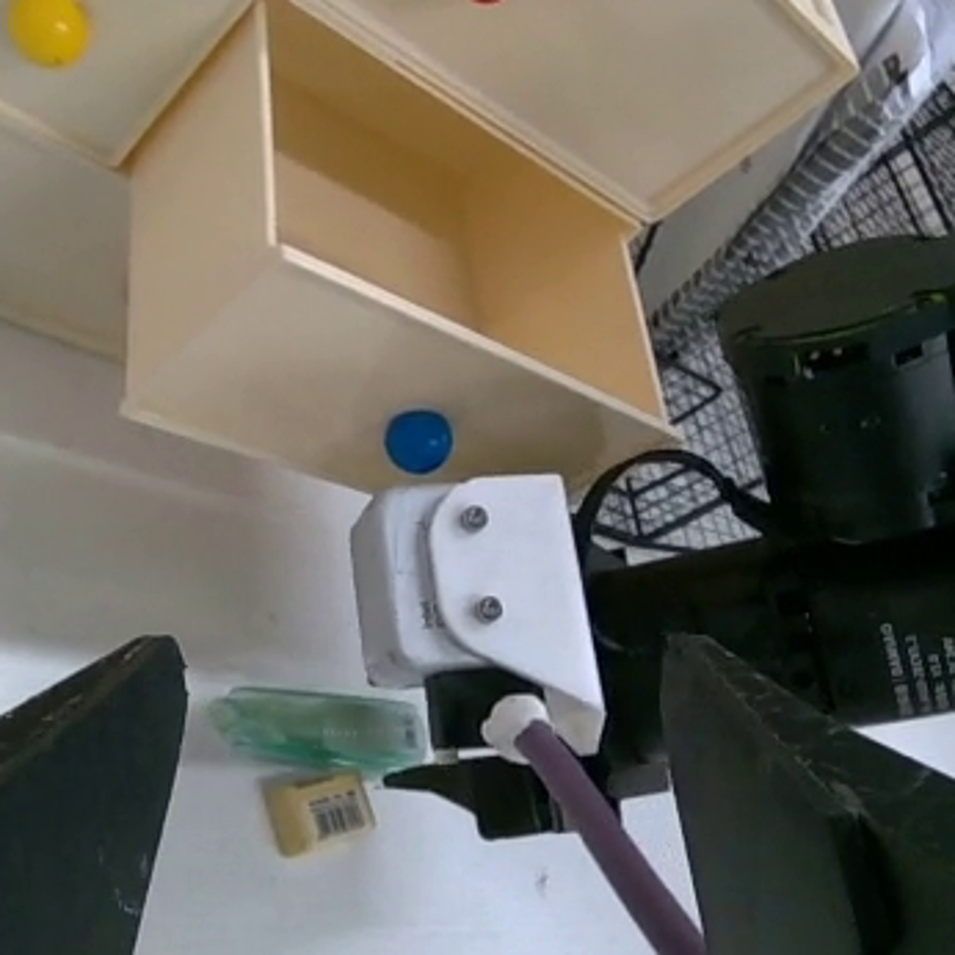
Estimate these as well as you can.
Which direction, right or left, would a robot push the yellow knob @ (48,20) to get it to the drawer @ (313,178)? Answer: right
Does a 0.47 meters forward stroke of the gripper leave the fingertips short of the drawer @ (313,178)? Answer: No
